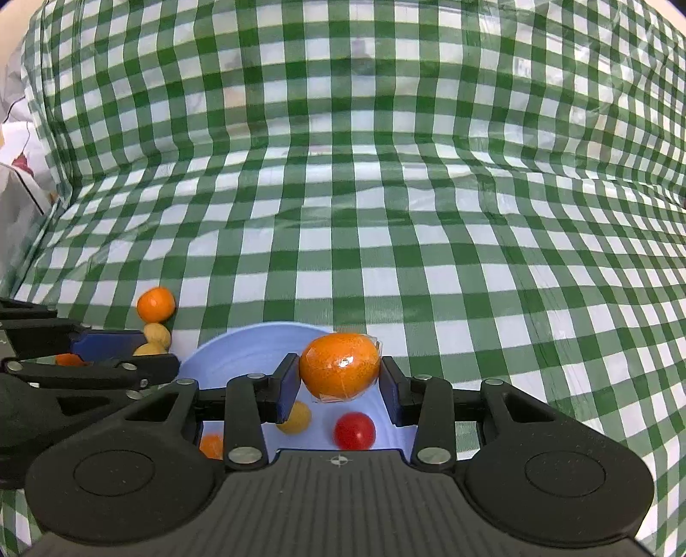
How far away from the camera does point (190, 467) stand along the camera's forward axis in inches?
1.90

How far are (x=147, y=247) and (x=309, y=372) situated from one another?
301 millimetres

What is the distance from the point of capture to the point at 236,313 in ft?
0.928

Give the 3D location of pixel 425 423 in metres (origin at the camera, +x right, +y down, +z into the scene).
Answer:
(0.021, 0.033, 0.071)

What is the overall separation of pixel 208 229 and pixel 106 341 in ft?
0.722

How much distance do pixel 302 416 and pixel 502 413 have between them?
16.4cm

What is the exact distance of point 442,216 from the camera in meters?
0.350

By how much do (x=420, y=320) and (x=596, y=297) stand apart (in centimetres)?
22.0

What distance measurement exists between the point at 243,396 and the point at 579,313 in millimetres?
334

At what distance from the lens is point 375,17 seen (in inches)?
12.53

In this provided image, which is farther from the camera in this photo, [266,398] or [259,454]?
[266,398]

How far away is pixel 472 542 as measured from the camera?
0.110 ft

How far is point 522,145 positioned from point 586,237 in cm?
18.8

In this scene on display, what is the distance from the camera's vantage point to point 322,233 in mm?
336

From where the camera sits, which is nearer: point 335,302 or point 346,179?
point 335,302

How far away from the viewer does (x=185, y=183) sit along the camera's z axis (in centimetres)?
39.9

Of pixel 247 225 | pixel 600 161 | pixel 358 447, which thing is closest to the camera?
pixel 358 447

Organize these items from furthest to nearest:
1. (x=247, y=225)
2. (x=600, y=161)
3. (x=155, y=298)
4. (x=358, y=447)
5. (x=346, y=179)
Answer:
(x=600, y=161) > (x=346, y=179) > (x=247, y=225) > (x=155, y=298) > (x=358, y=447)

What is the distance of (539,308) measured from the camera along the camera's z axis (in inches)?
10.90

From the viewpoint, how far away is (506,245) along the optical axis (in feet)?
1.066

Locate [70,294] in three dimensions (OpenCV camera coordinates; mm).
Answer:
(-329, 9, 289)

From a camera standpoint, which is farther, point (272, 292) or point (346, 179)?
point (346, 179)

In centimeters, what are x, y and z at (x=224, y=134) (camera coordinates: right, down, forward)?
(-17.4, -23.0, 42.3)
